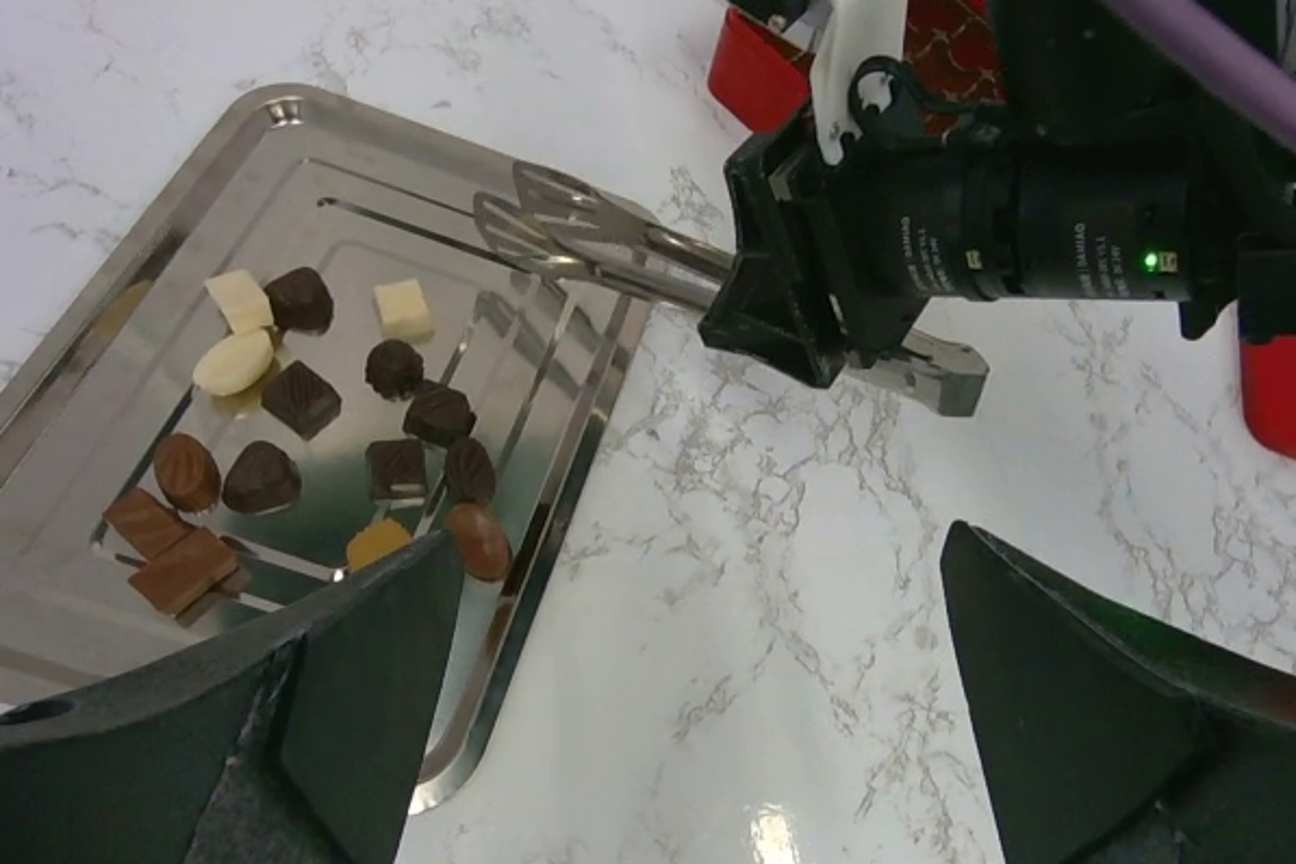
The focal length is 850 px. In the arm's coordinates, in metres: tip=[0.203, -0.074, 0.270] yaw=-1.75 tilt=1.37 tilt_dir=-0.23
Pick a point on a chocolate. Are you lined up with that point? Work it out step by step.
Chocolate: pixel (296, 398)
Going straight down, the gripper lands at: (578, 758)
Gap right in the picture ≈ -0.144 m
Gap up in the picture ≈ 0.155 m
Picture right, in the arm's axes = (cos(yaw), sin(yaw)) = (cos(-1.75), sin(-1.75)) = (-0.178, -0.984)
Picture up, in the arm's axes = (-sin(yaw), cos(yaw)) = (0.984, -0.178)
Move = gap right × picture right + gap up × picture up = -0.144 × (-0.178, -0.984) + 0.155 × (0.984, -0.178) = (0.178, 0.114) m
Goal = tip + move = (0.203, -0.074) + (0.178, 0.114) = (0.381, 0.040) m
Distance to move = √(0.178² + 0.114²) = 0.211 m
Lined up (within 0.02 m)? 0.211 ≥ 0.02, so no
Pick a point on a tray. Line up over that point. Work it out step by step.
Tray: pixel (339, 187)
Going straight down, the gripper lands at: (578, 758)
Gap right in the picture ≈ -0.154 m
Gap up in the picture ≈ 0.298 m
Picture right, in the arm's axes = (cos(yaw), sin(yaw)) = (cos(-1.75), sin(-1.75)) = (-0.178, -0.984)
Picture up, in the arm's axes = (-sin(yaw), cos(yaw)) = (0.984, -0.178)
Move = gap right × picture right + gap up × picture up = -0.154 × (-0.178, -0.984) + 0.298 × (0.984, -0.178) = (0.321, 0.098) m
Goal = tip + move = (0.203, -0.074) + (0.321, 0.098) = (0.524, 0.024) m
Distance to move = √(0.321² + 0.098²) = 0.336 m
Already lined up (within 0.02 m)? 0.336 ≥ 0.02, so no
